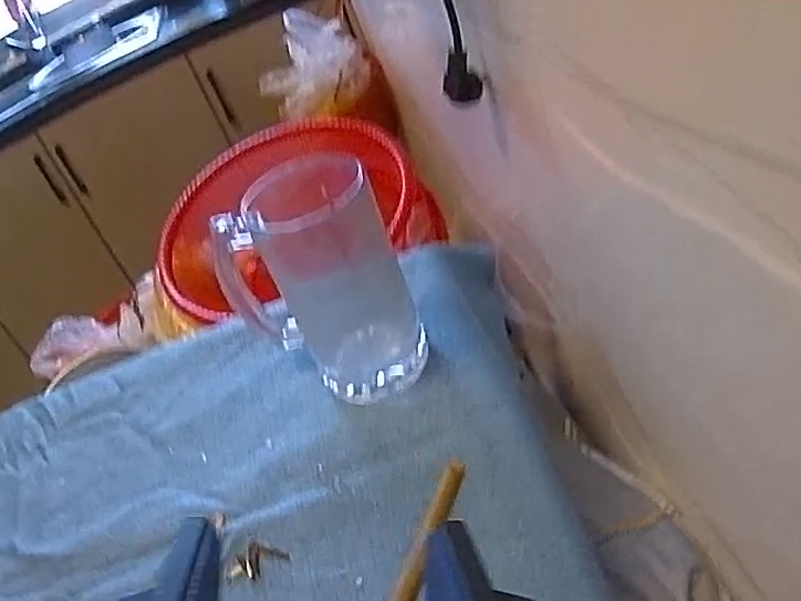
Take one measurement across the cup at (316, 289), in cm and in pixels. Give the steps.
Actual size ≈ 17.0 cm
Endpoints: (272, 171), (358, 403)
Size in the image = √((358 − 272)² + (403 − 171)²) = 247 px
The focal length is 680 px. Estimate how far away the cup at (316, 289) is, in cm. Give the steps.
Depth = focal length × actual size / size in the image = 680 × 17.0 / 247 = 46.8 cm
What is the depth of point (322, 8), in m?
1.224
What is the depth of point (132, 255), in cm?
155.5
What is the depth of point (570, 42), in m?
0.363
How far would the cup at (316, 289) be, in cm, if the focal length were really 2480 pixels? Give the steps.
Depth = focal length × actual size / size in the image = 2480 × 17.0 / 247 = 170.7 cm
